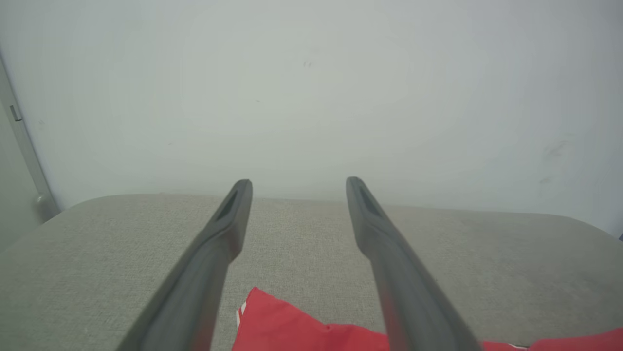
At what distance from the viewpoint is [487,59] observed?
55.1 centimetres

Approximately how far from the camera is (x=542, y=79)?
0.58m

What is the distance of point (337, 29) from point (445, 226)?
1.476ft

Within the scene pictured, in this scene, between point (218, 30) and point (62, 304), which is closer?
point (62, 304)

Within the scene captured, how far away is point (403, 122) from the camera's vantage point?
0.59m

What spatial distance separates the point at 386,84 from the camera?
0.56m

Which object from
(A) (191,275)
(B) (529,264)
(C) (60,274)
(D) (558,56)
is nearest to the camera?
(A) (191,275)

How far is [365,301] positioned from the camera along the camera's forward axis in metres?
0.27

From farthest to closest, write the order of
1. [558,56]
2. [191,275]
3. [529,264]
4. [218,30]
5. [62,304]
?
[558,56], [218,30], [529,264], [62,304], [191,275]

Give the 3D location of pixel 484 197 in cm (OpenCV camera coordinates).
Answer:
(51.9, 8.9, 70.2)

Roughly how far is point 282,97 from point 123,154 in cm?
42.7

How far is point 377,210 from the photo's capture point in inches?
3.34

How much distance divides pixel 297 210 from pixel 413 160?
0.37 metres

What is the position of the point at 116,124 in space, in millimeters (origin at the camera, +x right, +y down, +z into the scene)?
(-465, -103, 561)

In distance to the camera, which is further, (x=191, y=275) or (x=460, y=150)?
(x=460, y=150)

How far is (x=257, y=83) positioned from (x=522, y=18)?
624mm

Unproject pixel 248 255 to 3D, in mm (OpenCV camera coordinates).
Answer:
(-83, 117, 319)

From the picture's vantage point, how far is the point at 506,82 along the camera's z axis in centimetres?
57.5

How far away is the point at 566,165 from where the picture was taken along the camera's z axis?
680 millimetres

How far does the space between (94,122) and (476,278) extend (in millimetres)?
821

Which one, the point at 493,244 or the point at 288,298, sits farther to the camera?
the point at 493,244

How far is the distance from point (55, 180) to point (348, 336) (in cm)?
83.2

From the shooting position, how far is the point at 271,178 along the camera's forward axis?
2.065 ft
